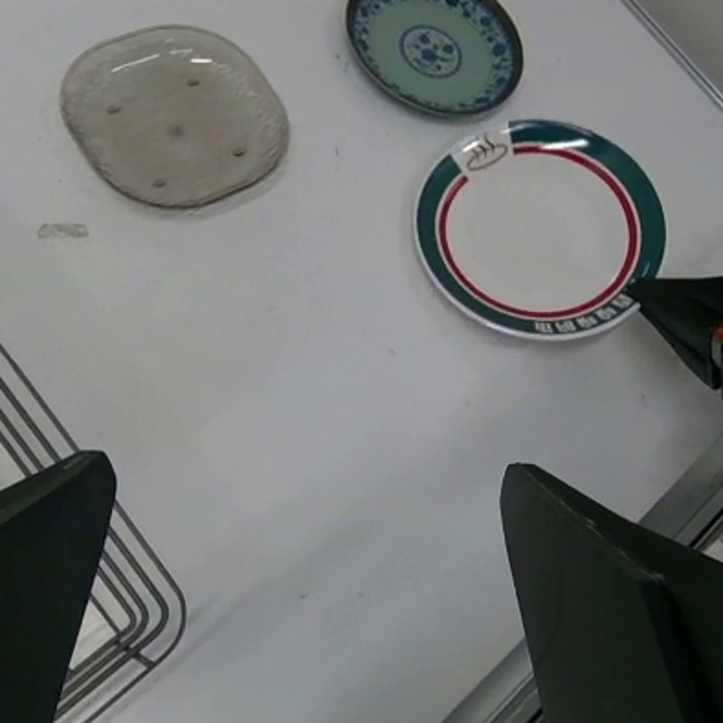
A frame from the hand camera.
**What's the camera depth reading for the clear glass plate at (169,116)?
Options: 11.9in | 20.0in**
20.0in

